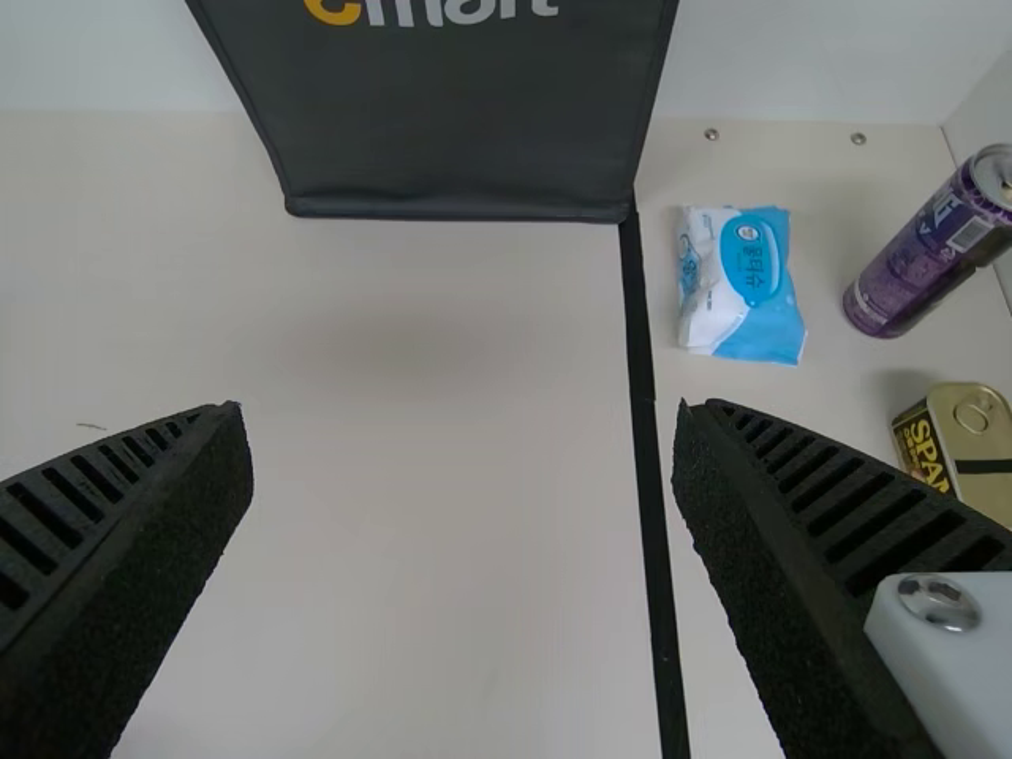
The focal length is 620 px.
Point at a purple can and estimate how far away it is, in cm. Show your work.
Pixel: (925, 260)
Endpoints: (912, 216), (973, 273)
Span in the image = sqrt((973 - 912)^2 + (273 - 216)^2) = 83 px
Real span: about 5.4 cm
Distance = focal length * real span / span in the image = 620 * 5.4 / 83 = 40.3 cm
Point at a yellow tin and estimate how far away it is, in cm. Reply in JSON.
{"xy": [955, 443], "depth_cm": 41.2}
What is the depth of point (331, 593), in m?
0.408
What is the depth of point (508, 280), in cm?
51.1
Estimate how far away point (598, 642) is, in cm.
39.9
